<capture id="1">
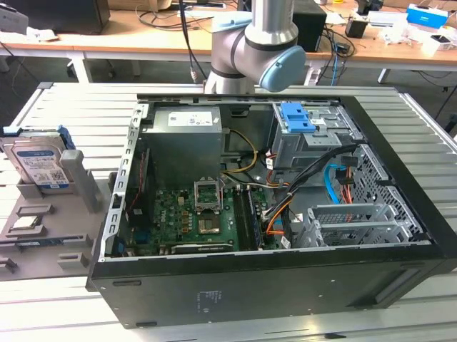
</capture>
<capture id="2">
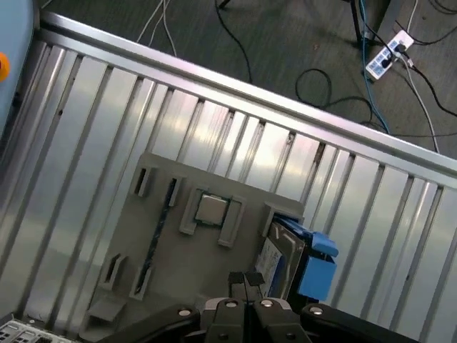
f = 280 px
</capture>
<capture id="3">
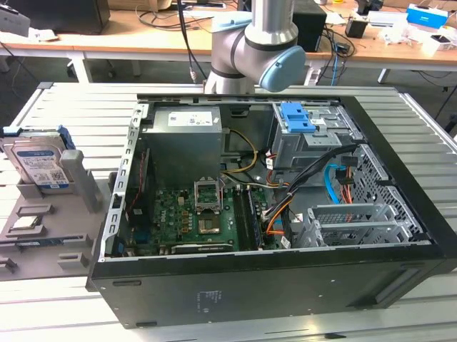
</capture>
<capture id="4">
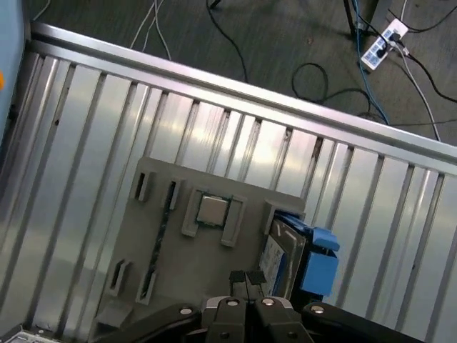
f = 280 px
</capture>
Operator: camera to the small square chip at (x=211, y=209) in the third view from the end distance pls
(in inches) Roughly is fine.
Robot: 13
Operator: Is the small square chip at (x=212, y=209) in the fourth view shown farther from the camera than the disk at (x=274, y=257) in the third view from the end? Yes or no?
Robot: Yes.
